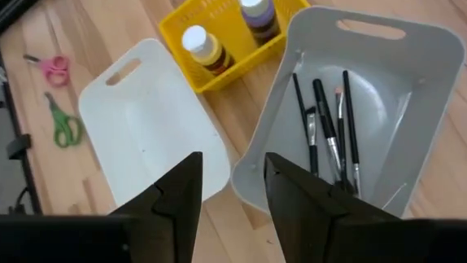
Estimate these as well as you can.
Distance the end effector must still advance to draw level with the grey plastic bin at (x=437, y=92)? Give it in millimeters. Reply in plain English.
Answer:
The forward distance from the fingertips along the gripper's pointing direction to the grey plastic bin at (x=437, y=92) is 121 mm.
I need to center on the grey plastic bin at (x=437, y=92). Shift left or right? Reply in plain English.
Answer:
With respect to the fingers, the grey plastic bin at (x=437, y=92) is located on the right.
